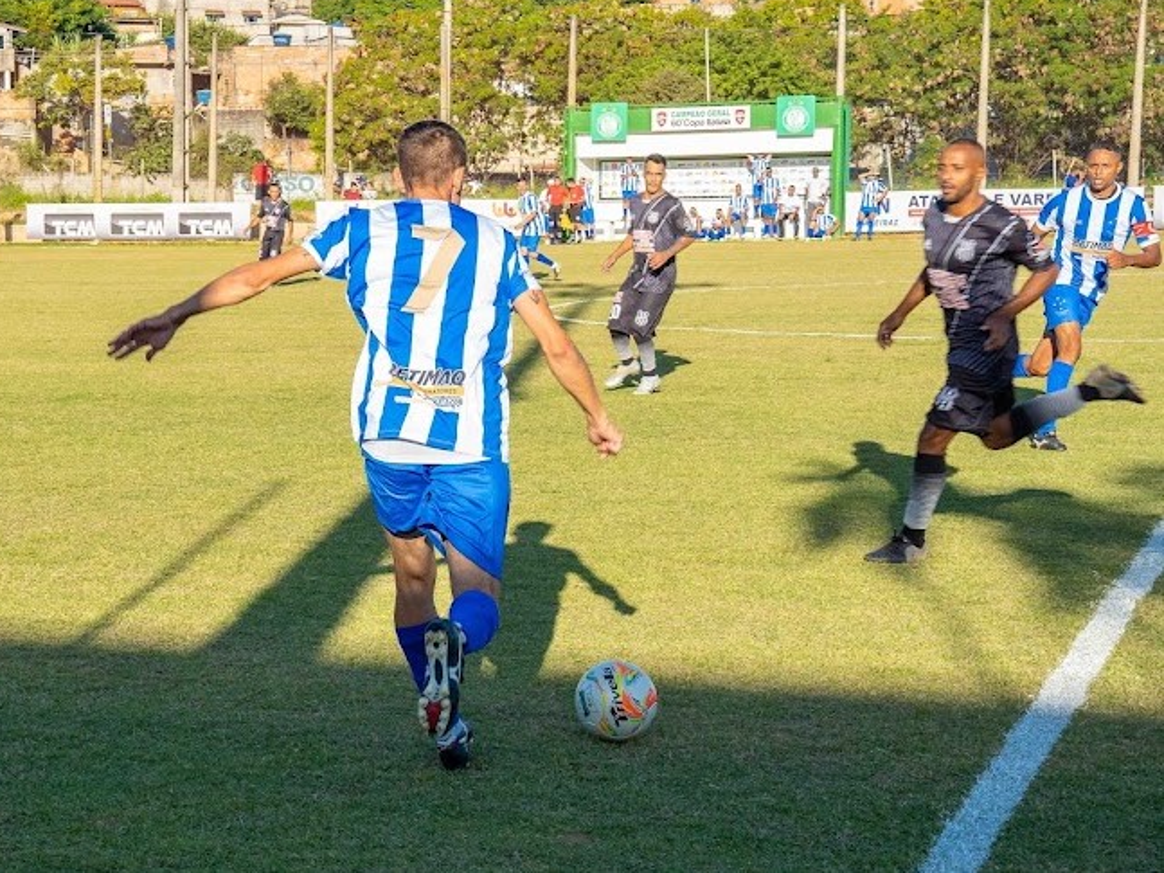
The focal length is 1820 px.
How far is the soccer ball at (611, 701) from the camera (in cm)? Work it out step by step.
Endpoints: (574, 700), (658, 700)
Physical span ≈ 27.2 cm
Span in the image = 658 - 574 = 84 px
Depth = focal length * physical span / span in the image = 1820 * 27.2 / 84 = 589.3 cm
